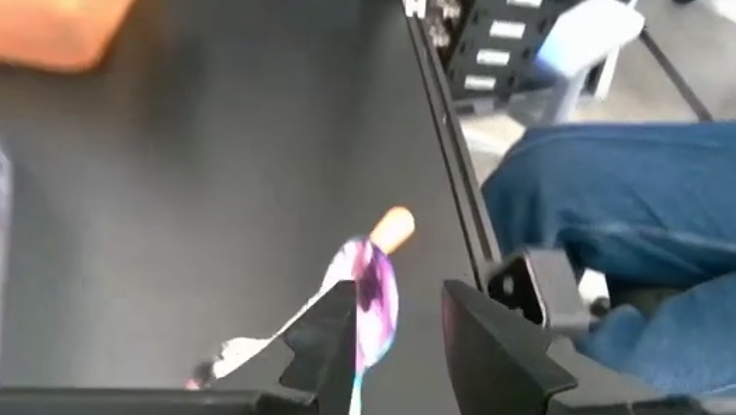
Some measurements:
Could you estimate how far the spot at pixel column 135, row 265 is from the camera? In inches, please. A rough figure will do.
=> About 10 inches.
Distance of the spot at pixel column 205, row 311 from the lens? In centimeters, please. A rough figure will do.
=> About 24 centimeters.
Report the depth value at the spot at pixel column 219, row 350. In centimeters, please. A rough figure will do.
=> About 23 centimeters.
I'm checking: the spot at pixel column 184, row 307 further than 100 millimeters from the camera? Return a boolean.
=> True
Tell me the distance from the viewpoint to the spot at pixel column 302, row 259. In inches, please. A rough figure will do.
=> About 11 inches.
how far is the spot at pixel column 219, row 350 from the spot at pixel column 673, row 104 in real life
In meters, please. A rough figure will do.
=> About 2.34 meters.
